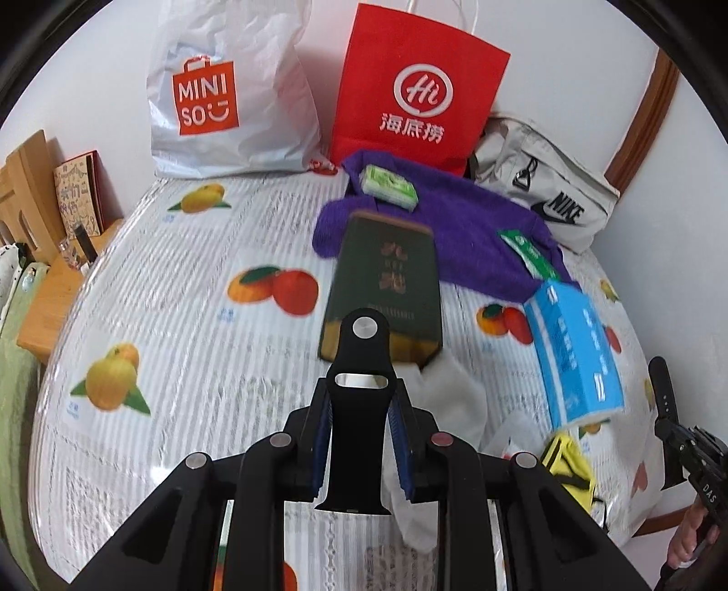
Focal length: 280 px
(1) Tell me if the purple towel at column 455, row 227 is beyond 17 centimetres from the camera. (yes/no)
Solution: yes
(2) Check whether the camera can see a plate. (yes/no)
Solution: no
(3) Give the depth of the blue tissue pack at column 573, row 350 relative to the camera.
Solution: 21.1 centimetres
